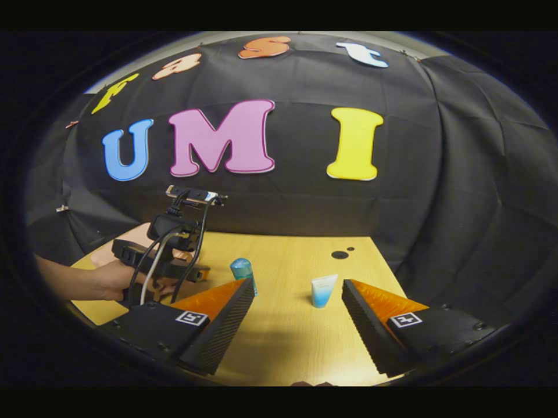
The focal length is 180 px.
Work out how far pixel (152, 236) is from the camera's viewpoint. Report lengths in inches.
roughly 7.9 inches
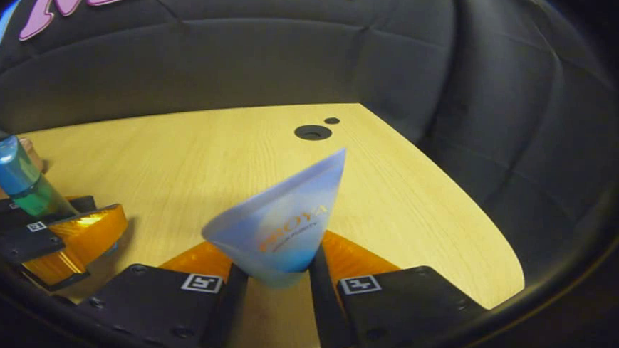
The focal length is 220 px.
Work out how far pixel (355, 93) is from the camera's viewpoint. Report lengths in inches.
roughly 16.7 inches
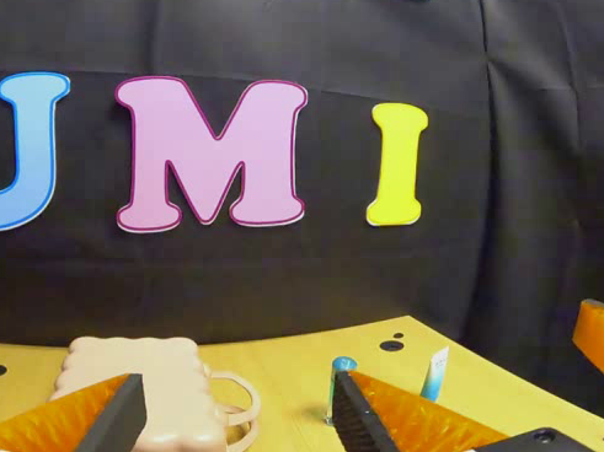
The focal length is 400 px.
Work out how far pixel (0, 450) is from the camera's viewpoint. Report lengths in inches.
roughly 2.5 inches
